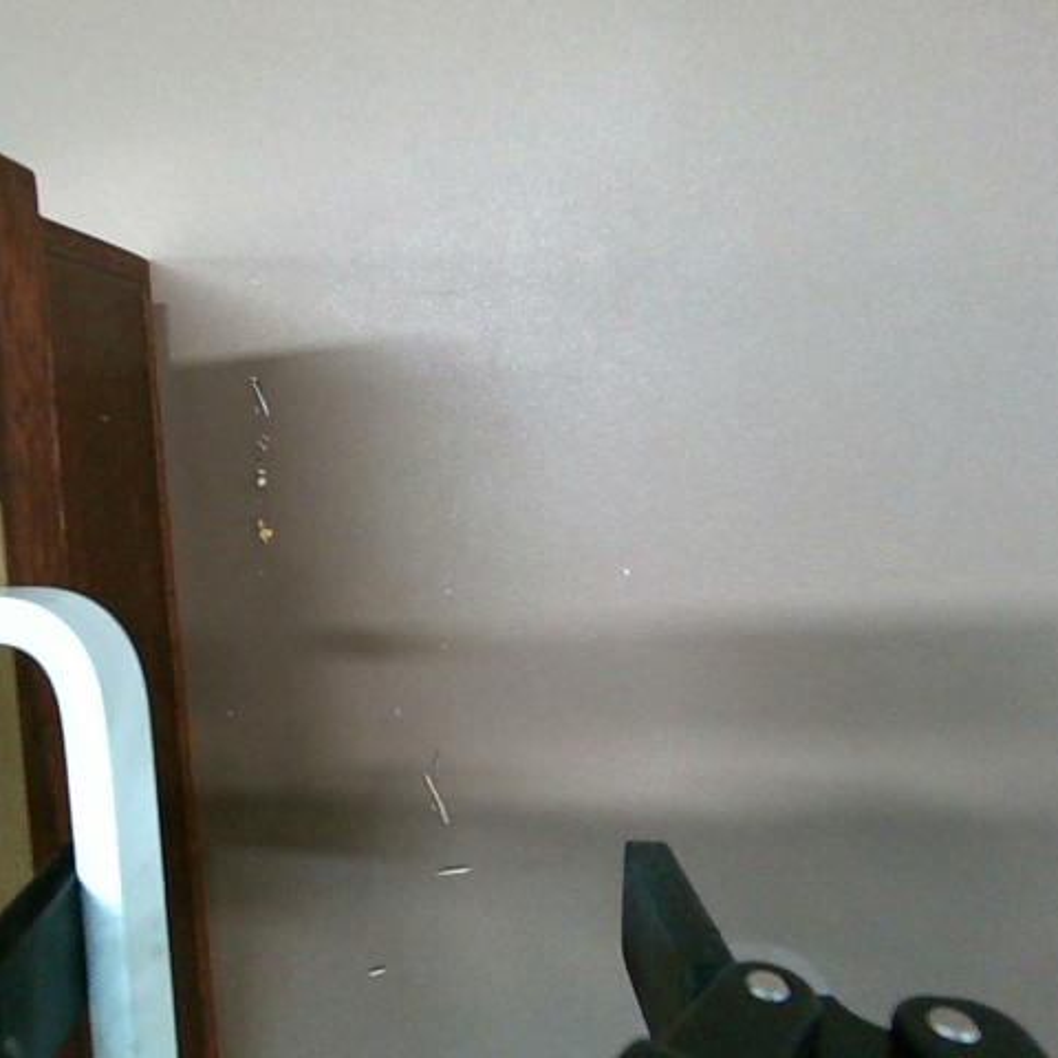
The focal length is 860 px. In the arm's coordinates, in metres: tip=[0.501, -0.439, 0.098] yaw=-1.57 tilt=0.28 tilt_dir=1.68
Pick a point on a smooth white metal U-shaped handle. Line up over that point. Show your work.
Smooth white metal U-shaped handle: pixel (80, 644)
Spot straight below the gripper: (490, 696)
Error right in the picture ≈ -0.034 m
Error up in the picture ≈ 0.050 m
Picture right, in the arm's axes = (cos(yaw), sin(yaw)) = (cos(-1.57), sin(-1.57)) = (0.001, -1.000)
Picture up, in the arm's axes = (-sin(yaw), cos(yaw)) = (1.000, 0.001)
Move = error right × picture right + error up × picture up = -0.034 × (0.001, -1.000) + 0.050 × (1.000, 0.001) = (0.050, 0.034) m
Target = tip + move = (0.501, -0.439) + (0.050, 0.034) = (0.551, -0.405) m
Length of the move = √(0.050² + 0.034²) = 0.060 m
Lined up already (within 0.02 m)? 0.060 ≥ 0.02, so no
